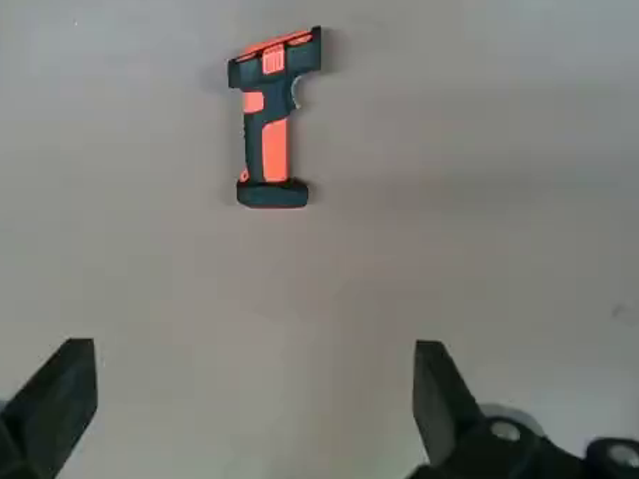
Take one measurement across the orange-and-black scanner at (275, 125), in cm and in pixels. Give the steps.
Physical size ~ 18.4 cm
Edges: (275, 39), (275, 207)
Size in pixels = 207 - 39 = 168 px
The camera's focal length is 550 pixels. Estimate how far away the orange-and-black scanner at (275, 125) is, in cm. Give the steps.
Distance = focal length * physical size / size in pixels = 550 * 18.4 / 168 = 60.2 cm
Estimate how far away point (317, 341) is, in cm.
65.6
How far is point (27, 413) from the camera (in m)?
0.11
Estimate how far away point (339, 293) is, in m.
0.64
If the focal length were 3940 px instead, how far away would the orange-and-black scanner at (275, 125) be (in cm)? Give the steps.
Distance = focal length * physical size / size in pixels = 3940 * 18.4 / 168 = 431.5 cm
